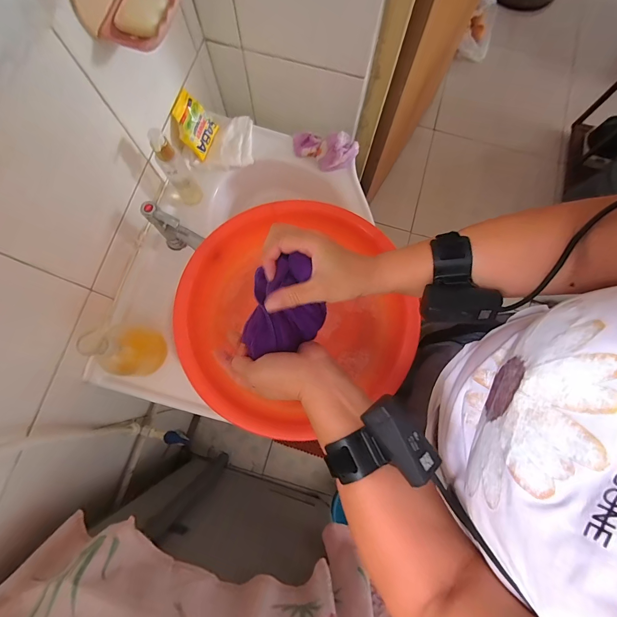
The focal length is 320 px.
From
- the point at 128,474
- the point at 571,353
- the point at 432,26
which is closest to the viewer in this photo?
the point at 571,353

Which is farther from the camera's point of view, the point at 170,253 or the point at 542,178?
the point at 542,178

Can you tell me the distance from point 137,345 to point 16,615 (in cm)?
34.8

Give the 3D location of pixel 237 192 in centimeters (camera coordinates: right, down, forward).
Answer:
(-16.4, -26.8, 73.5)

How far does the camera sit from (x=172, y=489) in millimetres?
892

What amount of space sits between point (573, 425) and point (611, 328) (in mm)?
64

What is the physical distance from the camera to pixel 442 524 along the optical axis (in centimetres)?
26.2

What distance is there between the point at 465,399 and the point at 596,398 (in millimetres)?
140

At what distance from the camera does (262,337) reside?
1.101ft

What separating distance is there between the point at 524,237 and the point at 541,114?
5.484 ft

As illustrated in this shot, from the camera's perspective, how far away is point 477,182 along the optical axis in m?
1.735

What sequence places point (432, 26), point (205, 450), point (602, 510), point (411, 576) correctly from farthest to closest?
point (432, 26)
point (205, 450)
point (411, 576)
point (602, 510)

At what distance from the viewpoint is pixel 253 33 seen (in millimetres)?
595

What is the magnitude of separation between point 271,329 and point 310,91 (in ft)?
1.995

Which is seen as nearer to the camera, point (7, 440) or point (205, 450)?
point (7, 440)

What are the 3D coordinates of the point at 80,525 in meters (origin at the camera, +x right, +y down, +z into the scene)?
(-0.371, 0.353, 0.519)

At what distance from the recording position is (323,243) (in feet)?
1.048

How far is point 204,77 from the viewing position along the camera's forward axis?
0.682 metres

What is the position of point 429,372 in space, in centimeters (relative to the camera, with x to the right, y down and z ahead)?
(17.2, 9.0, 45.2)

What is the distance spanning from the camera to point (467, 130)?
1473 mm

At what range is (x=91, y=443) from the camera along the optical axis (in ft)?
2.272

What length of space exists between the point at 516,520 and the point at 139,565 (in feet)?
1.744
